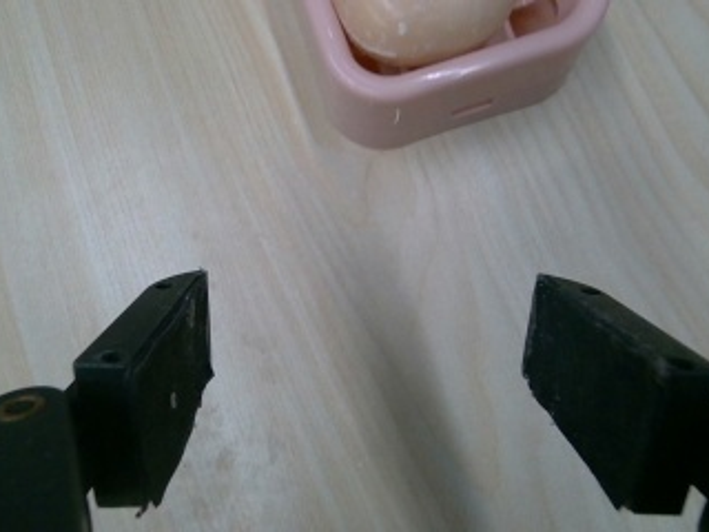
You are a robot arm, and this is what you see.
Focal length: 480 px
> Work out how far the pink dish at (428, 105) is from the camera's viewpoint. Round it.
Approximately 6 inches.
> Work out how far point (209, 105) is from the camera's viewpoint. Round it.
Approximately 7 inches.
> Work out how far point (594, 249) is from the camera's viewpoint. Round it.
Approximately 6 inches.
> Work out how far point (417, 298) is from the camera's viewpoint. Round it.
Approximately 6 inches.
